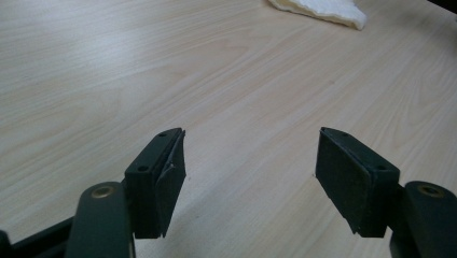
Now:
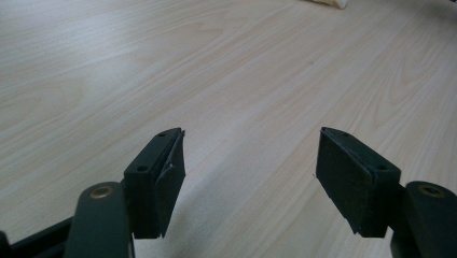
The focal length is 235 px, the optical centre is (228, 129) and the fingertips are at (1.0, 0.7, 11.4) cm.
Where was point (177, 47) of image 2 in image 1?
[206, 63]
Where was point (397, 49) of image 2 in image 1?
[414, 72]
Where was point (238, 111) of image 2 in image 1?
[265, 126]
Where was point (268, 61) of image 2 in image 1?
[292, 79]
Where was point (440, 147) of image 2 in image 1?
out of view
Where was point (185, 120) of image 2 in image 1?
[215, 134]
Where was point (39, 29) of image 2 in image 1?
[80, 41]
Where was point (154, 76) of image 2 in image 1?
[186, 90]
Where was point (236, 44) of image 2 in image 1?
[261, 61]
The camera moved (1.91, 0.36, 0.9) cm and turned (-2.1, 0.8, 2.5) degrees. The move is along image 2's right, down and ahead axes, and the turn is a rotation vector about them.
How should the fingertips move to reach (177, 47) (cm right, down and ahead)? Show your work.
Match in image 1: (206, 63)
Lens distortion: small
Without the rotation = (206, 63) rotated by (2.1, -0.8, -2.5) degrees = (199, 55)
Shift in x = 199 − 177 = 22 px
Pixels from centre = 199 − 228 = -29 px
Depth = (focal length × move right − pixels from centre × move ahead) / shift = (235 × 1.91 − (-29) × 0.9) / 22 = (448.85 − (-26.1)) / 22 = 474.95 / 22 = 21.6 cm
Right of the camera = (x − centre x) × depth / focal length = (177 − 228) × 21.6 / 235 = -4.7 cm
Down from the camera = (y − centre y) × depth / focal length = (47 − 129) × 21.6 / 235 = -7.5 cm
From the fingertips = (right, down, depth) − fingertips = (-4.7, -7.5, 21.6) − (1.0, 0.7, 11.4) = (-5.7, -8.2, 10.2) cm
Between the fingers? no
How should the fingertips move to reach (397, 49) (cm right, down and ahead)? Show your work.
Match in image 1: (414, 72)
Lens distortion: small
Without the rotation = (414, 72) rotated by (2.1, -0.8, -2.5) degrees = (408, 55)
Shift in x = 408 − 397 = 11 px
Pixels from centre = 408 − 228 = 180 px
Depth = (focal length × move right − pixels from centre × move ahead) / shift = (235 × 1.91 − 180 × 0.9) / 11 = (448.85 − 162) / 11 = 286.85 / 11 = 26.1 cm
Right of the camera ≈ 19.0 cm
Down from the camera ≈ -8.9 cm
From the fingertips = (right, down, depth) − fingertips = (19.0, -8.9, 26.1) − (1.0, 0.7, 11.4) = (18.0, -9.6, 14.7) cm
Between the fingers? no
